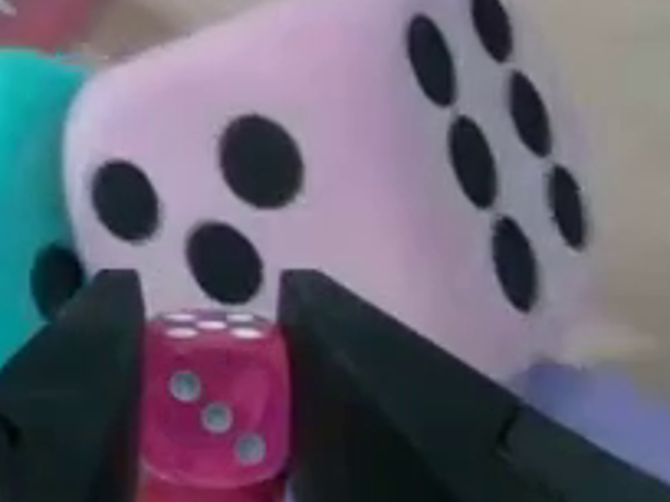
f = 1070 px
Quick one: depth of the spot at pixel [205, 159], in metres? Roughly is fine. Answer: ~0.19 m
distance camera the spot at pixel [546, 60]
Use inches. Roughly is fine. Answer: ~9 in
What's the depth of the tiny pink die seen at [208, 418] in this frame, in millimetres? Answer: ~101 mm
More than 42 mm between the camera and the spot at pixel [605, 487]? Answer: yep
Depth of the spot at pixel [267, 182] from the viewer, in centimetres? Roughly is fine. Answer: ~18 cm
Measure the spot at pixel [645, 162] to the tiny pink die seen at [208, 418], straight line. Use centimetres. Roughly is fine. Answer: ~25 cm
